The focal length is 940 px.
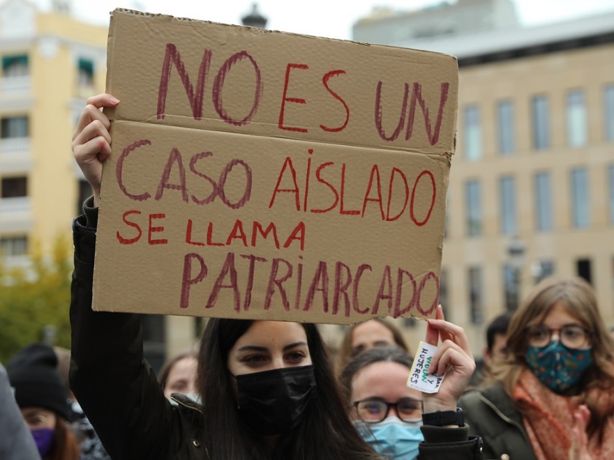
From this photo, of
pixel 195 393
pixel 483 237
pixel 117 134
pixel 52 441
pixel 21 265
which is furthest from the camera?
pixel 483 237

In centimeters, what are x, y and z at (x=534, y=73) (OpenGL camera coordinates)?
(917, 631, -3774)

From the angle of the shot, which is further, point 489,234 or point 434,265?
point 489,234

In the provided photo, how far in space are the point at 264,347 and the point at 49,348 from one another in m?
2.27

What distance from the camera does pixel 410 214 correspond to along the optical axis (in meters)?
2.74

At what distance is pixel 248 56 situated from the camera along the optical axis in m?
2.63

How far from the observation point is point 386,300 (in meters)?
2.70

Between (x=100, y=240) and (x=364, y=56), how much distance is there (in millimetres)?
922

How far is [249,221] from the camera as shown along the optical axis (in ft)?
8.54

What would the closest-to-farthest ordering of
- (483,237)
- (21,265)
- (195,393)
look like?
(195,393)
(21,265)
(483,237)

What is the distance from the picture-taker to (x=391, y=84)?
2.74m

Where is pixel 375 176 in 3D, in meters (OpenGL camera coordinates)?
(0.20, 0.15, -2.71)

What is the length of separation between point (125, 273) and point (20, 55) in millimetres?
34733

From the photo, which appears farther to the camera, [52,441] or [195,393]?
[52,441]

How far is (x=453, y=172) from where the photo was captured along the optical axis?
38.1m

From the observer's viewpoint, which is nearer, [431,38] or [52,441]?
[52,441]

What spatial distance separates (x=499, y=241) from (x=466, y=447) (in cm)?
3595

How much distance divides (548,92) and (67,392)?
34.9m

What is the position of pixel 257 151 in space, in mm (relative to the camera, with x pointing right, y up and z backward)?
(-139, 219, -2613)

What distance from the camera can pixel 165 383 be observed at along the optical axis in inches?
197

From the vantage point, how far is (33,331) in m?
26.6

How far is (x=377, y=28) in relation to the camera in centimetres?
4222

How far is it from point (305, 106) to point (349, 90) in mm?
142
